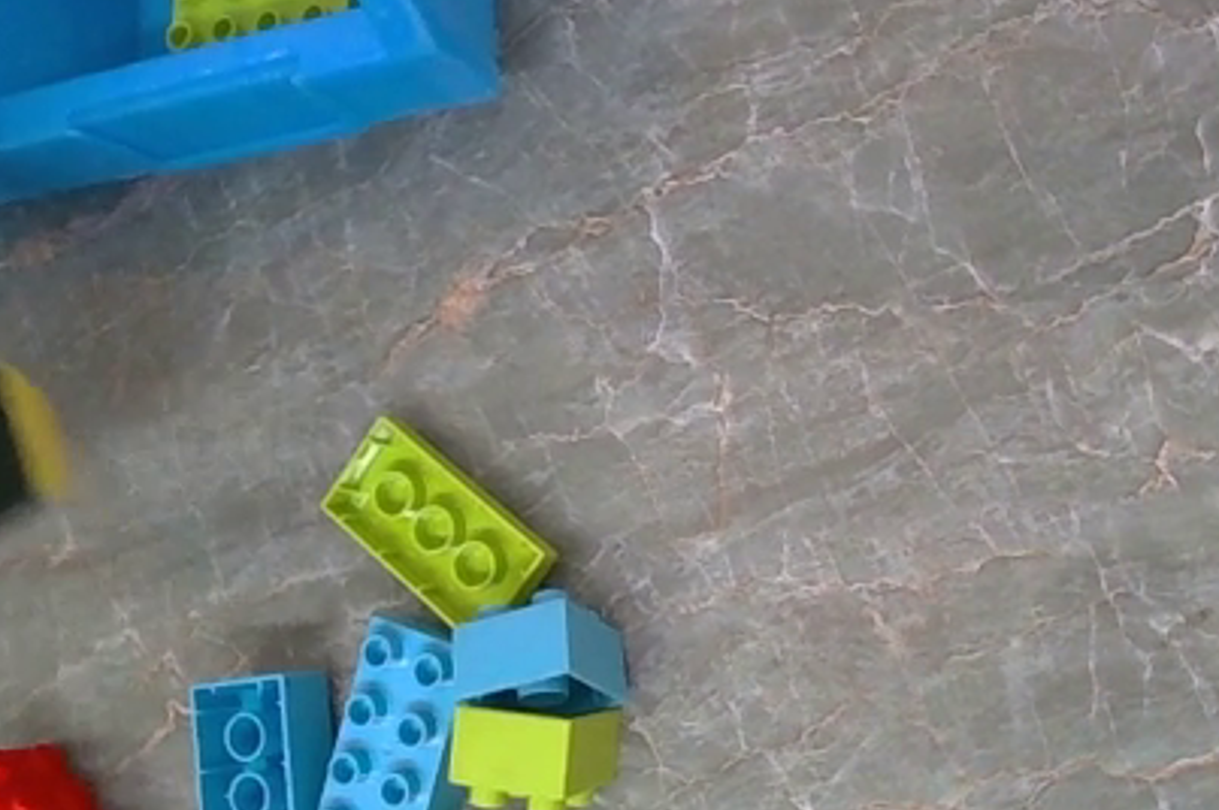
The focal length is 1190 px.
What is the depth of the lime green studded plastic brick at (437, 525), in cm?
32.8
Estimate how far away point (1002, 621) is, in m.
0.28
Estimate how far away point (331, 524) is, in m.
0.34
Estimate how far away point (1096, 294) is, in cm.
28.0
